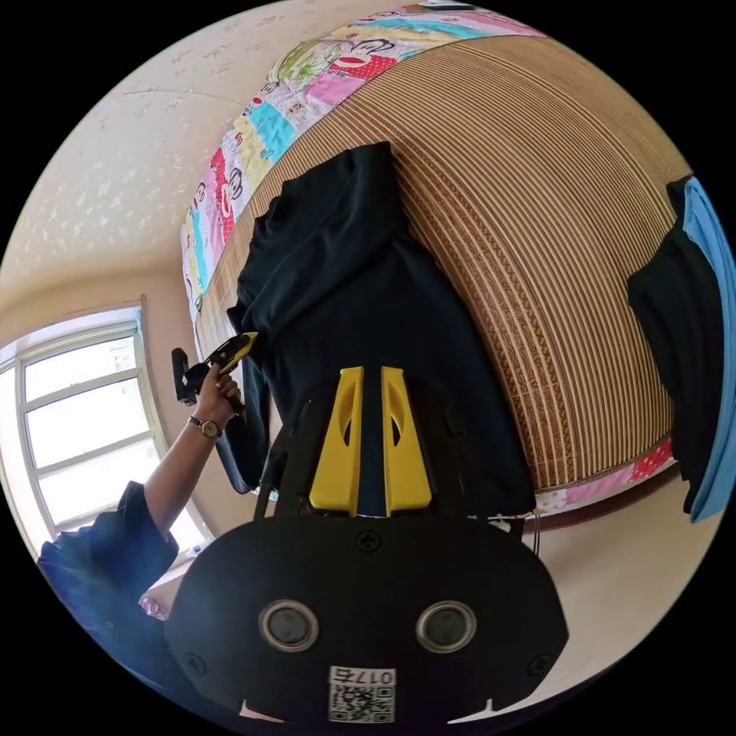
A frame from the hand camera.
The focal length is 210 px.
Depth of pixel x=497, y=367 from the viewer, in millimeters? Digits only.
280

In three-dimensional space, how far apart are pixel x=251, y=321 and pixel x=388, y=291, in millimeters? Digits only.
408

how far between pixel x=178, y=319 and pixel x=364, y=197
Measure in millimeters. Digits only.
1942

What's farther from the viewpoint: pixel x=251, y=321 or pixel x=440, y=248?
pixel x=251, y=321

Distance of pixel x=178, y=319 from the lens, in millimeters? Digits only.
1369

